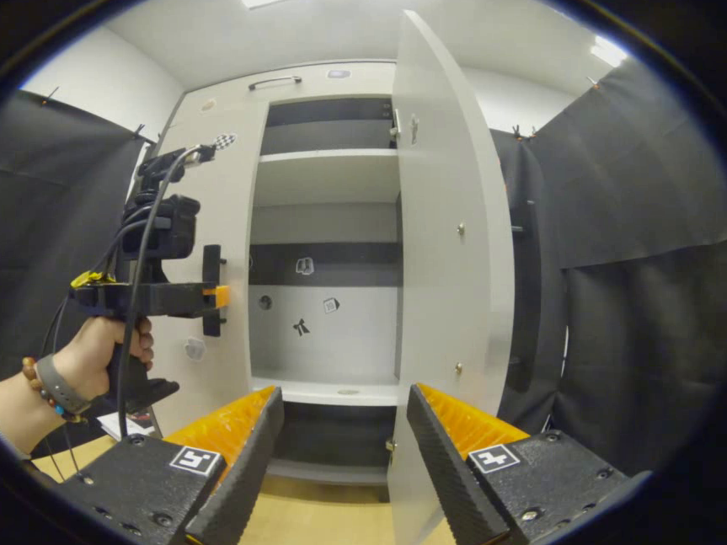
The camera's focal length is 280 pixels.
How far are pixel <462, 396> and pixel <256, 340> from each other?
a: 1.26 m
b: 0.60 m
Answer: b
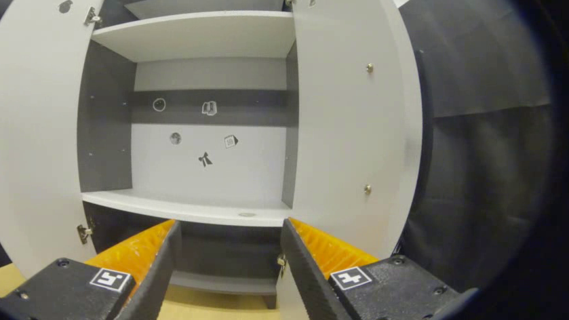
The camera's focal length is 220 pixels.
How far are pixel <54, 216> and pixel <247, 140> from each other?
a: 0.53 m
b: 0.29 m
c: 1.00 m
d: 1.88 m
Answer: a
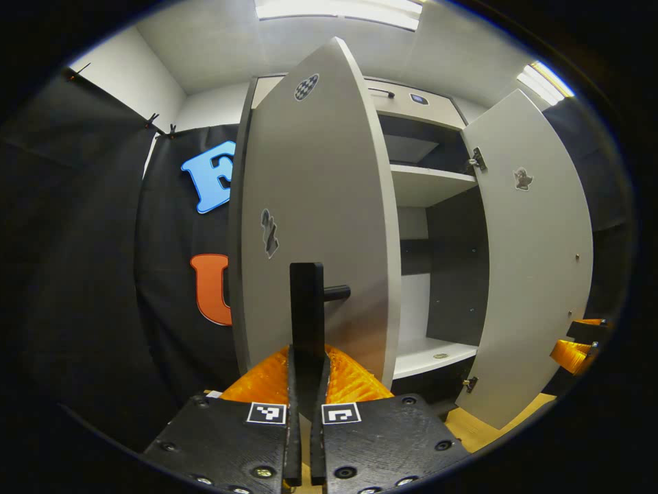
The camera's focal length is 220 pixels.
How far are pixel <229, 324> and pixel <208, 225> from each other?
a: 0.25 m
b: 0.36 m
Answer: b
